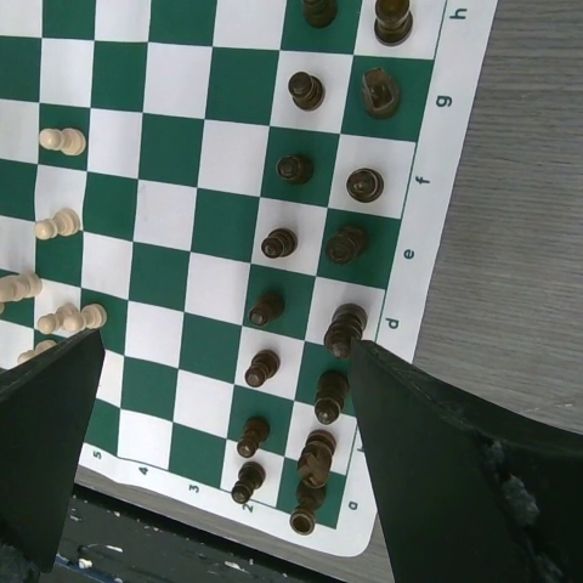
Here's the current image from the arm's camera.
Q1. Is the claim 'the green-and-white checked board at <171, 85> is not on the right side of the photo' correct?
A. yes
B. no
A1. A.

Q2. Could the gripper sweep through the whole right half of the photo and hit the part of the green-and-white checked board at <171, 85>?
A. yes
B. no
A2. B.

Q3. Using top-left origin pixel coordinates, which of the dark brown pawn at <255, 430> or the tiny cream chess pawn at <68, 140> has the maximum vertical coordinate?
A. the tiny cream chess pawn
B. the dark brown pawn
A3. B.

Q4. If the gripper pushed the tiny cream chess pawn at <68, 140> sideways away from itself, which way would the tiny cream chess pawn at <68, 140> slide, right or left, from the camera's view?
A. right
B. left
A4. B.

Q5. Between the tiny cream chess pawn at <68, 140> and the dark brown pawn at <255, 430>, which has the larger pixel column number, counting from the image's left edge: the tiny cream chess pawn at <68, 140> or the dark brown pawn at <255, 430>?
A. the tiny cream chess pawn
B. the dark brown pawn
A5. B.

